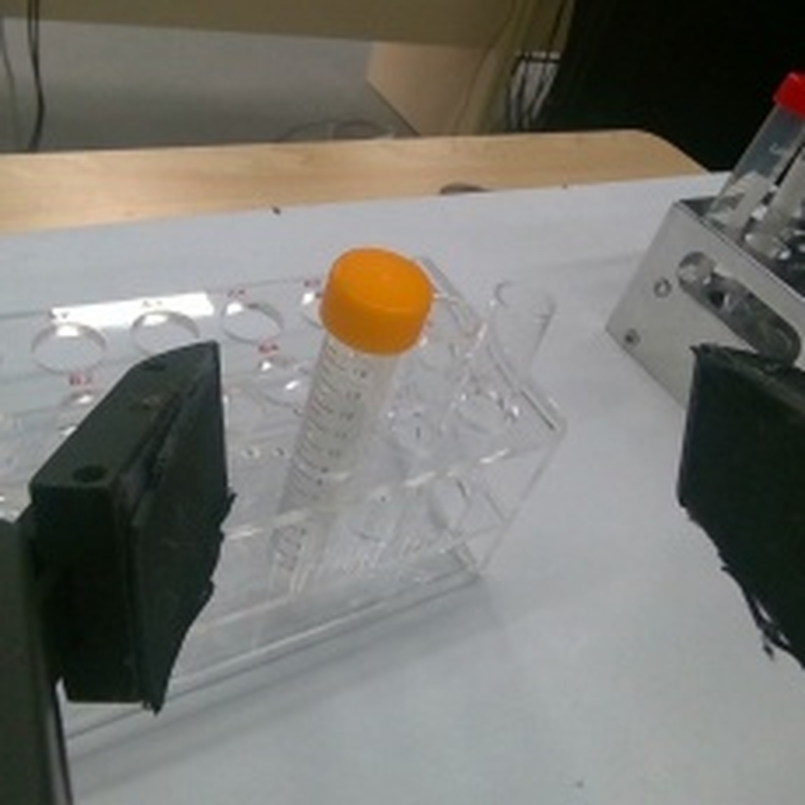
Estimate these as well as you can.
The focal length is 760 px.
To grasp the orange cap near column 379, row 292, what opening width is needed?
around 0.02m
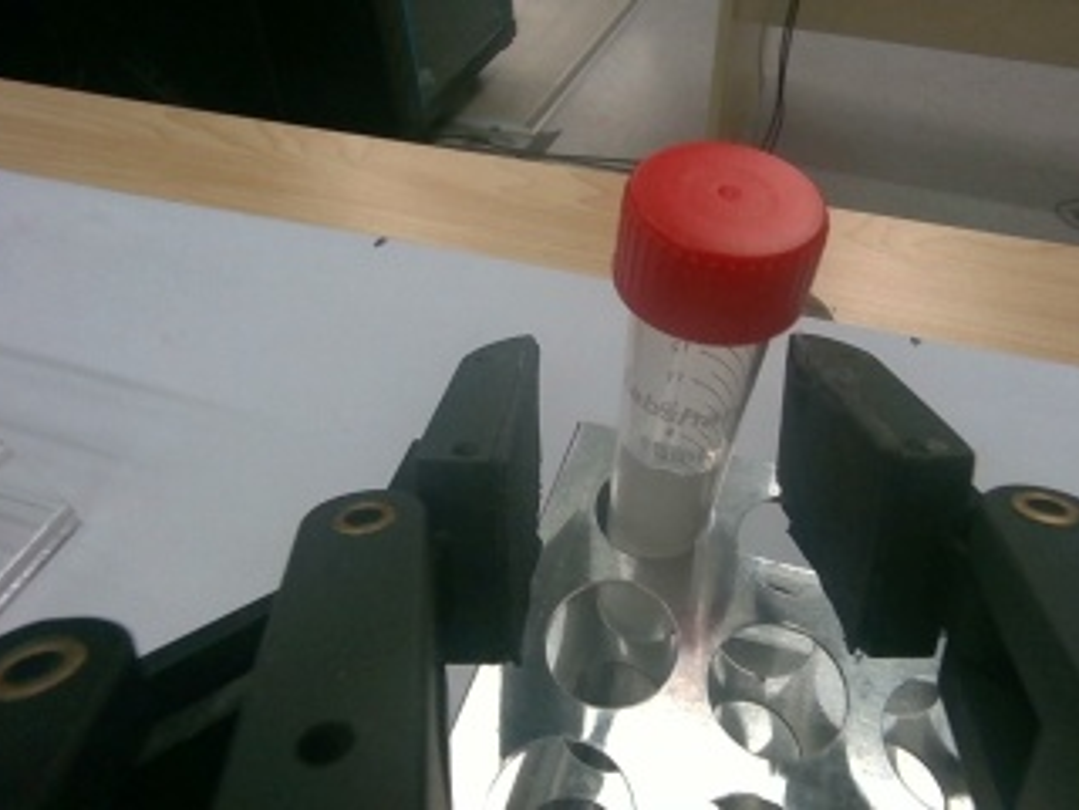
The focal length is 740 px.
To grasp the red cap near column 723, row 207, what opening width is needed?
around 0.02m
